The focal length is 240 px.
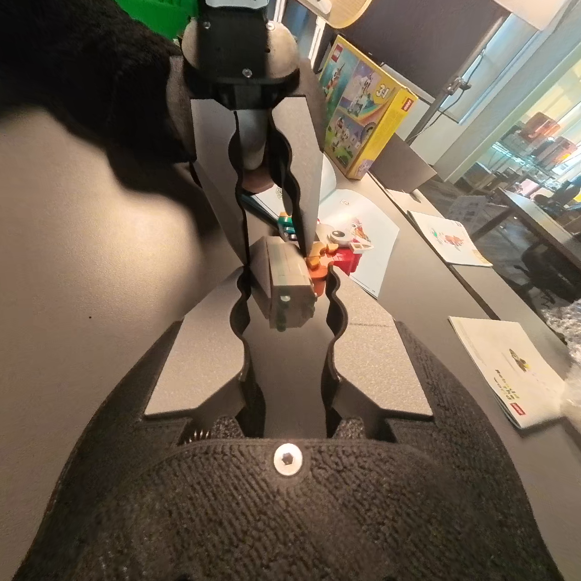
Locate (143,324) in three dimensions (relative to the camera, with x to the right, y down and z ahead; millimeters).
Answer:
(-93, 21, 154)

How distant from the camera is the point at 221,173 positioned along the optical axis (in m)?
0.137

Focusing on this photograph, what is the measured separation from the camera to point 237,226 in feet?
0.442

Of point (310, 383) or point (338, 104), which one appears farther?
point (338, 104)

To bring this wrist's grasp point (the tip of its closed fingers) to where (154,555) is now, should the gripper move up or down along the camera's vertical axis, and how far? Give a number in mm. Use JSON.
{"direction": "down", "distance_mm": 56}

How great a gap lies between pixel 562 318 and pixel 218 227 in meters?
0.546

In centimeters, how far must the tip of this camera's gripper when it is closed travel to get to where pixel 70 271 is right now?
13.9

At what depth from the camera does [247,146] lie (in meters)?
0.183

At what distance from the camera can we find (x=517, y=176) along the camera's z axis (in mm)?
4900

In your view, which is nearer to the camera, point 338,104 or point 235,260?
point 235,260

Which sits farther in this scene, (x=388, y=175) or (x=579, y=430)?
(x=388, y=175)

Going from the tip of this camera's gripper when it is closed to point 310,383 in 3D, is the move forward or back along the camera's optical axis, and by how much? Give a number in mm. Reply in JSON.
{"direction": "forward", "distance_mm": 25}

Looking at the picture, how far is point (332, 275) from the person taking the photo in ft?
0.410

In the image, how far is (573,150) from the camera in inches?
170.73

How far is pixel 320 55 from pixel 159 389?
198.1cm

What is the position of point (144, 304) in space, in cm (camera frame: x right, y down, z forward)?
(-9.7, 0.9, 16.1)

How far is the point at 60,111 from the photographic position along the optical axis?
23.7cm

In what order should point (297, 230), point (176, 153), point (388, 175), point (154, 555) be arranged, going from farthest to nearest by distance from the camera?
point (388, 175) > point (176, 153) > point (297, 230) > point (154, 555)

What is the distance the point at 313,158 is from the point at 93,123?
248 millimetres

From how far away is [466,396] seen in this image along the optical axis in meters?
0.066

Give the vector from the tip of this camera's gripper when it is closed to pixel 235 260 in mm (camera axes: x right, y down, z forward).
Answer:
(-48, -13, 65)

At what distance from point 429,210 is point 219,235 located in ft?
1.662

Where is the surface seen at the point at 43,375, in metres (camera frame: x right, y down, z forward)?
(-0.122, 0.042, 0.120)

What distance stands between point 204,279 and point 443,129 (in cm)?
538.1

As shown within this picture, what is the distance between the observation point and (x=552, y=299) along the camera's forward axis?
2.028m

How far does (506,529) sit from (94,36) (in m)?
0.376

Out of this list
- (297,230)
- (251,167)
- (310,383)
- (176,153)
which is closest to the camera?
(297,230)
